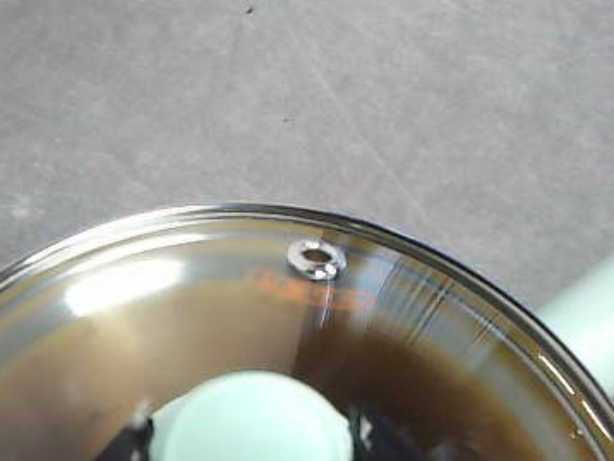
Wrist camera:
How far off is pixel x=393, y=395 from pixel x=14, y=172 in mm? Answer in JSON. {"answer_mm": 260}
Given pixel x=378, y=122 and pixel x=393, y=395, return the one closer to the camera. Answer in JSON. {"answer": "pixel x=393, y=395"}
Estimate the real-world distance between pixel x=378, y=122 and pixel x=398, y=21. Measure in mm. Answer in JSON. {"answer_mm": 86}
Need depth of pixel x=14, y=172 from the camera. Measure in mm. Answer in JSON. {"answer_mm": 369}
checking depth order, pixel x=438, y=280 or pixel x=276, y=113 nearer the camera? Answer in JSON. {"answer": "pixel x=438, y=280"}
